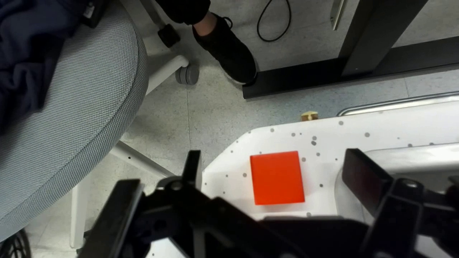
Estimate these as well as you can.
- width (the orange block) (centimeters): 3.0
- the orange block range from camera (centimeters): 16.1
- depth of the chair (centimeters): 35.7
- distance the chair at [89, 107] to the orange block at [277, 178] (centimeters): 29.9
